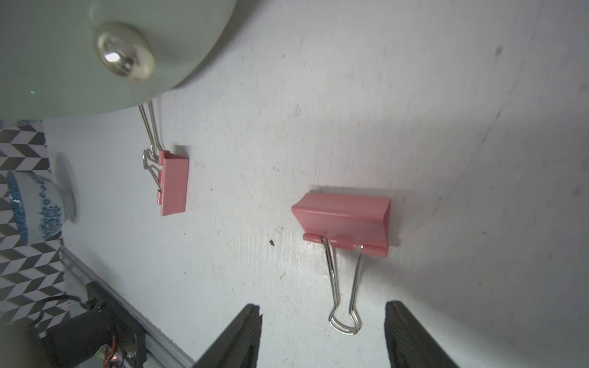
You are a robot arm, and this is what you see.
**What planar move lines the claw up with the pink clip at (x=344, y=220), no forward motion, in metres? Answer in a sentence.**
Lining up the fingers on the pink clip at (x=344, y=220) means moving them 0.015 meters to the right and 0.031 meters up.

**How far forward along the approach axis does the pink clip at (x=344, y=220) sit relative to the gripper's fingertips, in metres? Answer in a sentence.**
Along the tool axis, the pink clip at (x=344, y=220) sits beyond the tool tip by 0.021 meters.

